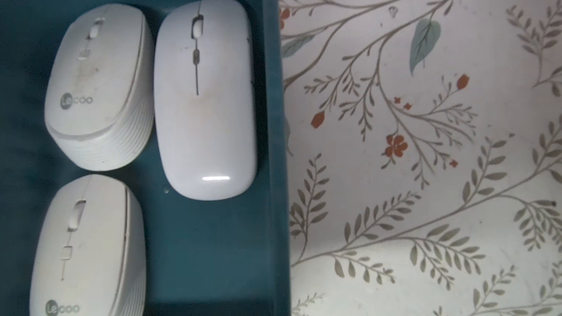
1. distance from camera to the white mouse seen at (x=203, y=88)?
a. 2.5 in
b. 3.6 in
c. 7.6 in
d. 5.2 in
d. 5.2 in
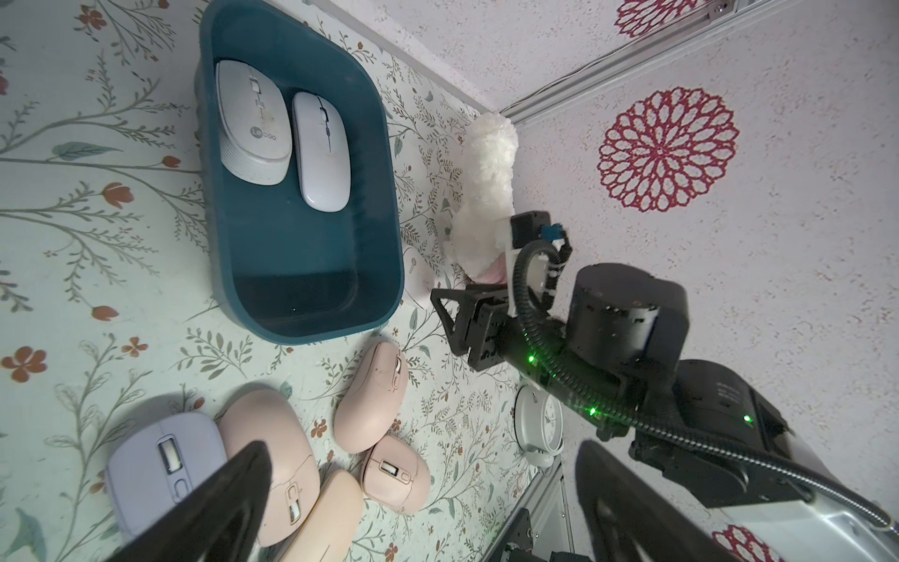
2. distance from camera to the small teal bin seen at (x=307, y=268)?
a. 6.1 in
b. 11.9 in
b. 11.9 in
